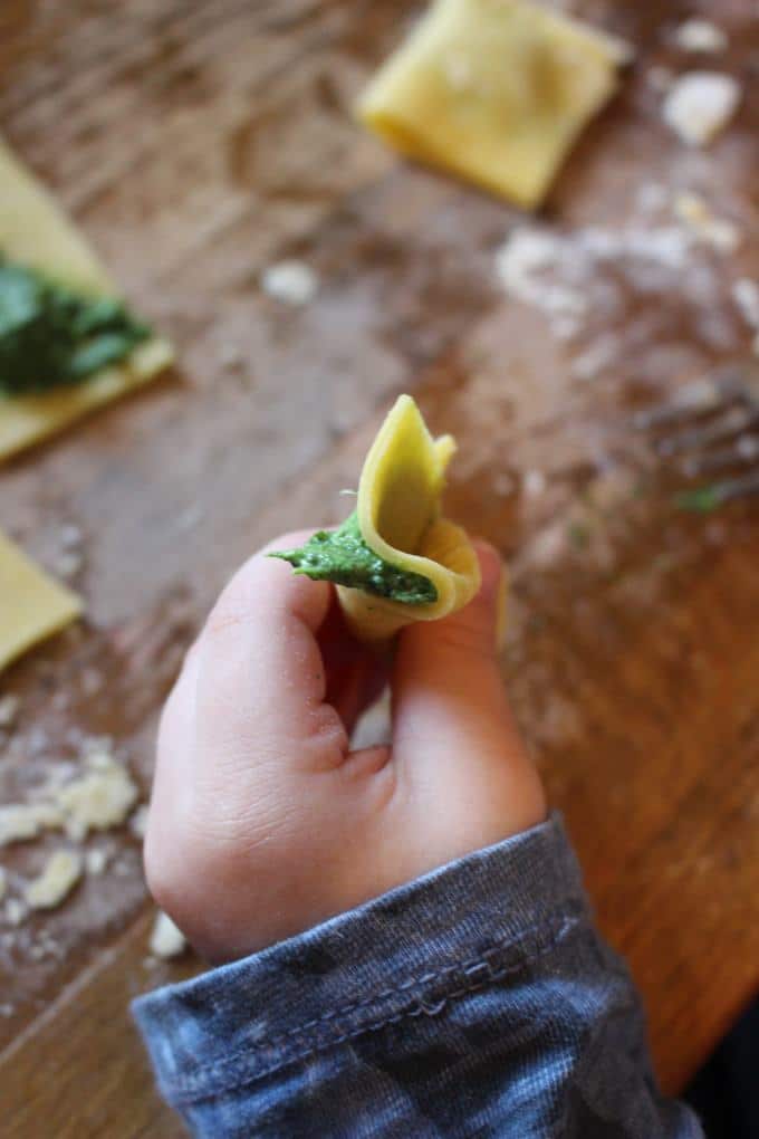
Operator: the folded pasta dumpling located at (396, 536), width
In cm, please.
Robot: Something like 3.4cm.
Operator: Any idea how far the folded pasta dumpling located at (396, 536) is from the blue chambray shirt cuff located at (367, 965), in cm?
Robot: roughly 7.4cm
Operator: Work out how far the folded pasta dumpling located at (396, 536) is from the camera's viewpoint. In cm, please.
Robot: Looks like 26.0cm.
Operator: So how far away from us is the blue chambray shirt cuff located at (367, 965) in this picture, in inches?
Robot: Around 9.6in.
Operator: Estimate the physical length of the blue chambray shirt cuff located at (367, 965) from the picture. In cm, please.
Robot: Looks like 7.9cm.
